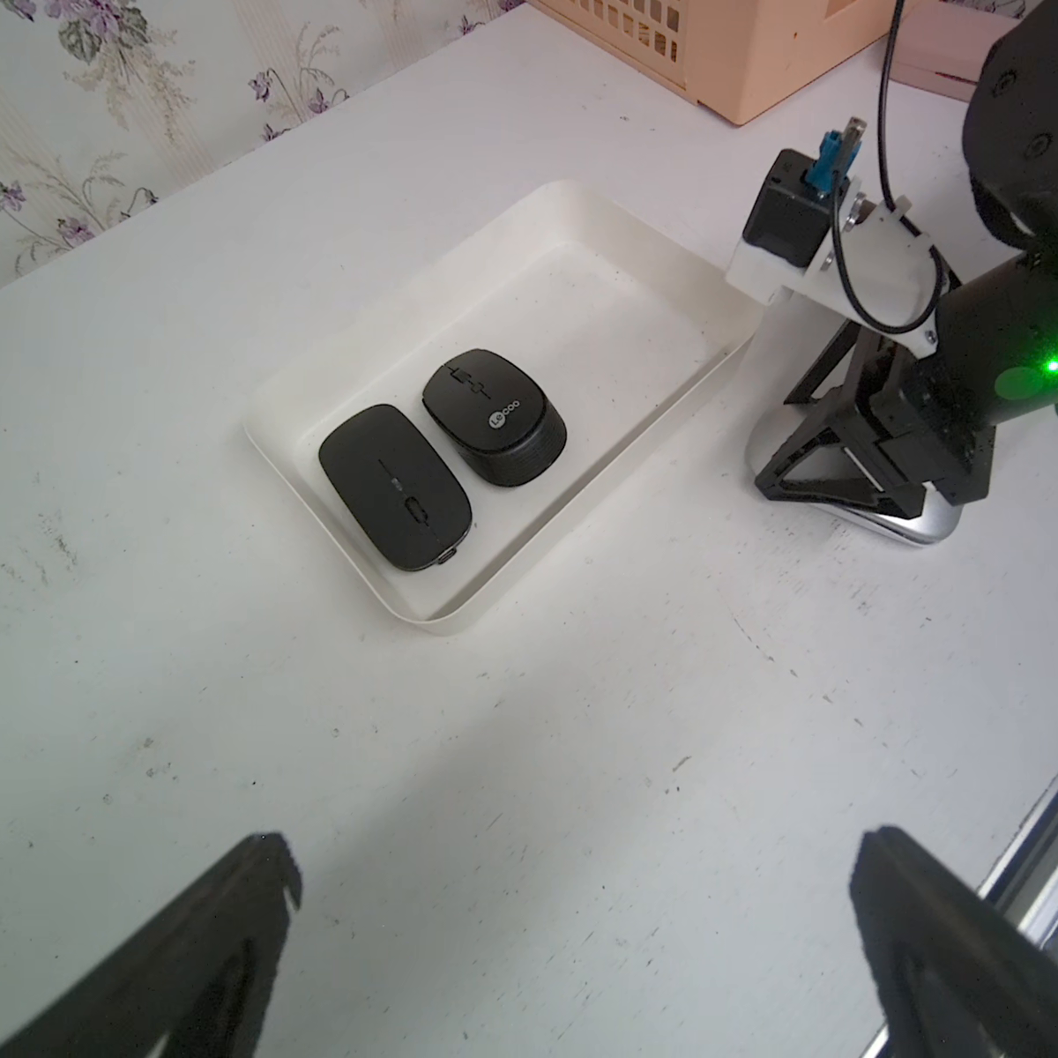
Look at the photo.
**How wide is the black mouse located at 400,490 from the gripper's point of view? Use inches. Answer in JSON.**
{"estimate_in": 2.2}

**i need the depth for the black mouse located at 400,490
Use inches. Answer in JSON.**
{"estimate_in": 13.1}

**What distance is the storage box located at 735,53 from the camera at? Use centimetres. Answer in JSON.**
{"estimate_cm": 45.2}

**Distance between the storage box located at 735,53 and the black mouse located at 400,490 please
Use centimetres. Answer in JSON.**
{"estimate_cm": 40.6}

